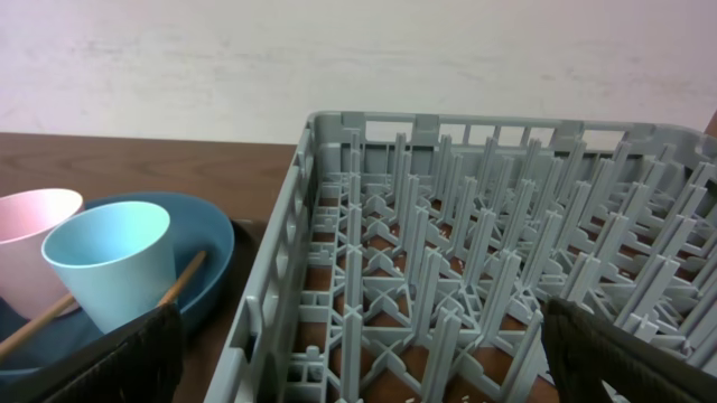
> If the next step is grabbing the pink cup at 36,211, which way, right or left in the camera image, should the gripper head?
left
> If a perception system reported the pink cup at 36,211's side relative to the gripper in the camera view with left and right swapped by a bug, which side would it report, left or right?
right
